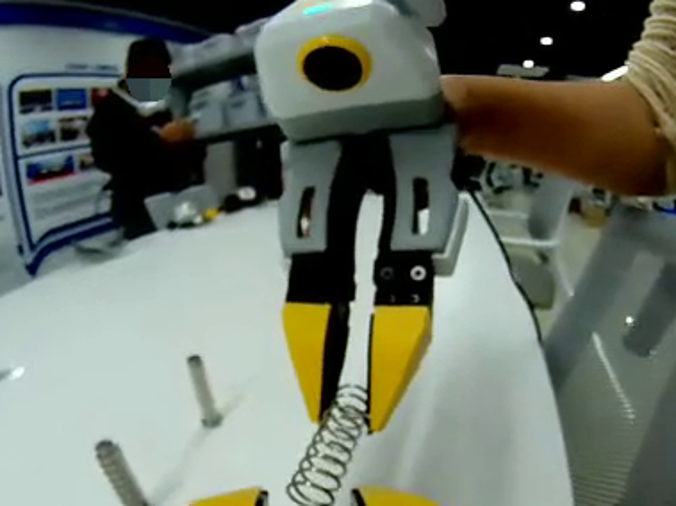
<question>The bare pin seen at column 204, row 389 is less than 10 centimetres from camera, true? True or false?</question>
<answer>false</answer>
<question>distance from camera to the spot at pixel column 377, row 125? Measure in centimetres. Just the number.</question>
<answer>16.2</answer>
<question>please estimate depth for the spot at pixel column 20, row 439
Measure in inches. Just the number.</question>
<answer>8.4</answer>
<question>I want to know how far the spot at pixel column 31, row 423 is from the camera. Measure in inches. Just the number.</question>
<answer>9.4</answer>
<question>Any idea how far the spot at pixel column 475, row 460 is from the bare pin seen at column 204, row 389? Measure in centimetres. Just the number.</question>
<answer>19.3</answer>
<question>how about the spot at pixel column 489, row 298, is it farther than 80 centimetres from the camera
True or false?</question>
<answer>false</answer>
